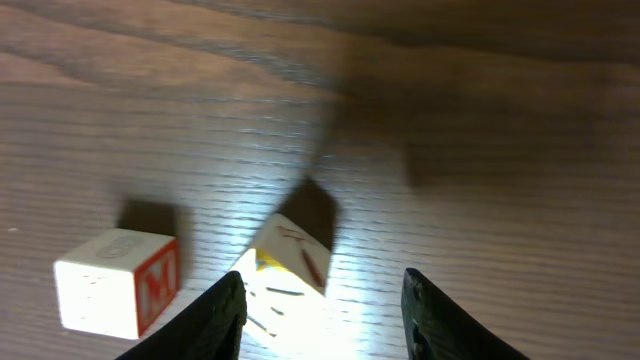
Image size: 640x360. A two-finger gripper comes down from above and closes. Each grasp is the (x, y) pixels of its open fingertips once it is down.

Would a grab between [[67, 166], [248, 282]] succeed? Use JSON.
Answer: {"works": false, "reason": "slips"}

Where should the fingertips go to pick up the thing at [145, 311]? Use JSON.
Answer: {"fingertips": [[50, 212], [225, 319]]}

